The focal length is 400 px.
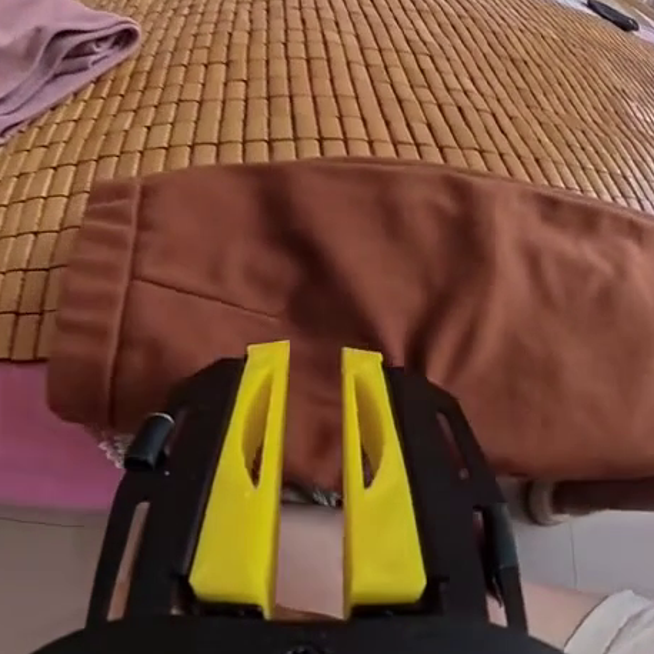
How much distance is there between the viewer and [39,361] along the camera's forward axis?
221mm

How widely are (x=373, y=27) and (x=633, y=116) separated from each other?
37.2 centimetres

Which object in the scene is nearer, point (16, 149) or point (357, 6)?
point (16, 149)

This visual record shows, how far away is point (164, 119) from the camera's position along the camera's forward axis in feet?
1.00

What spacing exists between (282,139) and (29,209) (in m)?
0.21

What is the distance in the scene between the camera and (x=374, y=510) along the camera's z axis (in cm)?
7.2

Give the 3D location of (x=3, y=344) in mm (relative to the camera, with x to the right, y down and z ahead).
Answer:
(-219, 10, 219)

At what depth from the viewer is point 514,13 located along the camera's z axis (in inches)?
19.74

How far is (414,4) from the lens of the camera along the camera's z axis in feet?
1.51

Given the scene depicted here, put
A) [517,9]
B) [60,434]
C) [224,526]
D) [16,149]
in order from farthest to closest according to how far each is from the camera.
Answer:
[517,9], [16,149], [60,434], [224,526]

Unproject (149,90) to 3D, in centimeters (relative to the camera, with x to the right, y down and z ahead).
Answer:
(-16.8, -22.8, 32.6)

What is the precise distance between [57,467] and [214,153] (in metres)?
0.25

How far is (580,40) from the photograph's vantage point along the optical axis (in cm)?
49.9

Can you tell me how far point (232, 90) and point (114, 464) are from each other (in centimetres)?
32.6

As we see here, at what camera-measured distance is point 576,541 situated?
0.61 metres

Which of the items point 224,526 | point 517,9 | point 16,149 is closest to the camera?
point 224,526

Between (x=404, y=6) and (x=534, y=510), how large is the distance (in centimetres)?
81.9

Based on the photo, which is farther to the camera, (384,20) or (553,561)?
(553,561)

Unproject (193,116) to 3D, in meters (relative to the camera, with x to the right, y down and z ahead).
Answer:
(-0.114, -0.182, 0.309)

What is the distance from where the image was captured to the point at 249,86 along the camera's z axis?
33.6 centimetres

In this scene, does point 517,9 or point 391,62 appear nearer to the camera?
point 391,62

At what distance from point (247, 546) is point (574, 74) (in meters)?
0.65

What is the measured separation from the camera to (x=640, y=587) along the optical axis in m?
0.58
